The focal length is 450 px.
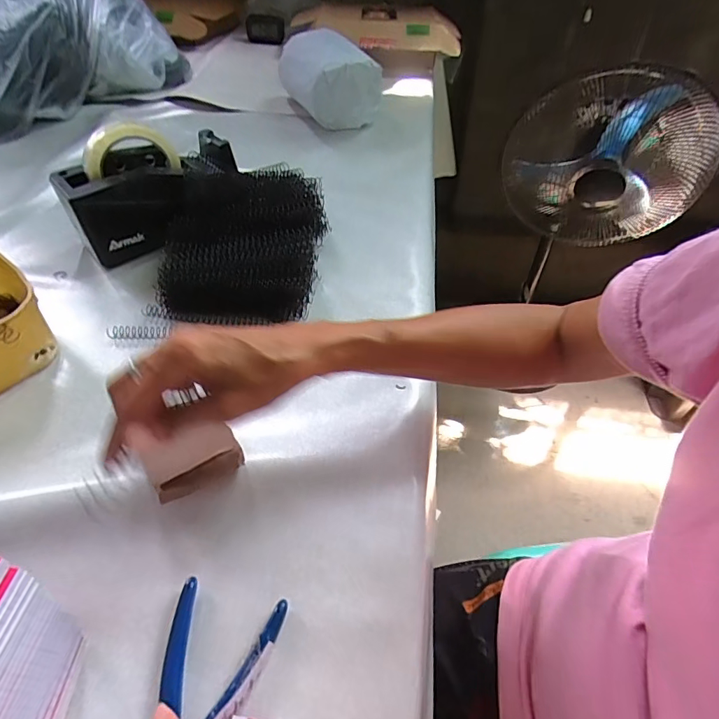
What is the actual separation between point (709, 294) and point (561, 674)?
0.282 meters

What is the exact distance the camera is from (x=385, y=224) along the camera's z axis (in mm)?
610

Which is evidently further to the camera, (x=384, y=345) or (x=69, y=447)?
(x=69, y=447)

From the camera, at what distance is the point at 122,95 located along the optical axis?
907 millimetres

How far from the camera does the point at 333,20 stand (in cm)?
110.6

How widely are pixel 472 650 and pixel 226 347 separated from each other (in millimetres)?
344

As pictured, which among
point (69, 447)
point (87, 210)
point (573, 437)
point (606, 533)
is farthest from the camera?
point (573, 437)

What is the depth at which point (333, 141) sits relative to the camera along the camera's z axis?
2.627 feet

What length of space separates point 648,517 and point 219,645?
128.0 cm

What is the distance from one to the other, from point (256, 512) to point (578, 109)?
1056 mm

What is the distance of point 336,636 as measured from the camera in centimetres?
28.4

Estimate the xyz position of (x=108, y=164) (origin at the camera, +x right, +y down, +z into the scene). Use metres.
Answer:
(-0.292, -0.227, 0.521)

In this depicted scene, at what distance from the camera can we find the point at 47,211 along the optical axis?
63.2 cm

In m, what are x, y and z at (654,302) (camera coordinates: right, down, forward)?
(0.169, -0.033, 0.257)

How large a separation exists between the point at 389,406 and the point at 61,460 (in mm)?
274

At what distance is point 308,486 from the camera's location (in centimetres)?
34.9

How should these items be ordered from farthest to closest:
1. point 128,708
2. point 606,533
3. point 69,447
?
point 606,533 → point 69,447 → point 128,708

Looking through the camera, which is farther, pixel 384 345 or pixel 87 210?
pixel 87 210

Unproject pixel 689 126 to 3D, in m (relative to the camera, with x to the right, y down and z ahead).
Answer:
(0.725, -0.511, 0.985)

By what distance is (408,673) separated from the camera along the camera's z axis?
0.268 meters

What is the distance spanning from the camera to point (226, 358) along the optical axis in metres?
0.245

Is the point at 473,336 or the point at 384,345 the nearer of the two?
the point at 384,345

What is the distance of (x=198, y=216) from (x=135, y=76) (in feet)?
2.008
